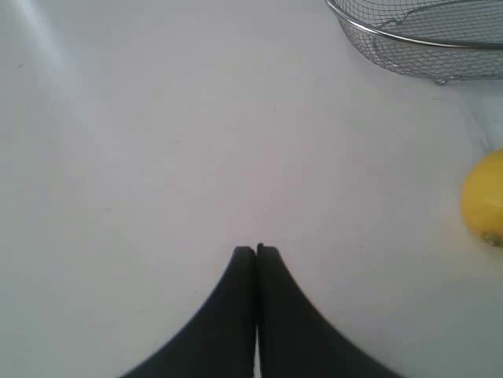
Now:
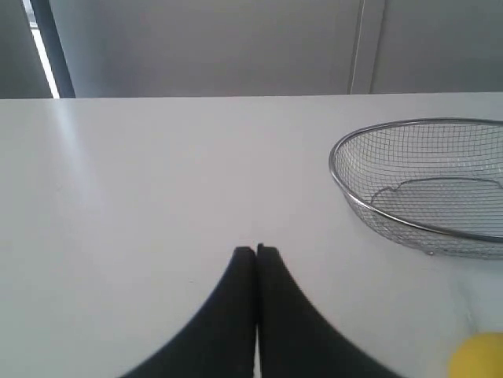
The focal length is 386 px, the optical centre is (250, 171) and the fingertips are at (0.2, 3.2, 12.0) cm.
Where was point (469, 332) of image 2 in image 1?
[484, 154]
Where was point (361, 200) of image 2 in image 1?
[362, 23]
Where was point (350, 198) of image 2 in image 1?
[349, 25]
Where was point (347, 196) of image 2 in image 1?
[346, 23]
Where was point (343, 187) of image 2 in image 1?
[340, 12]
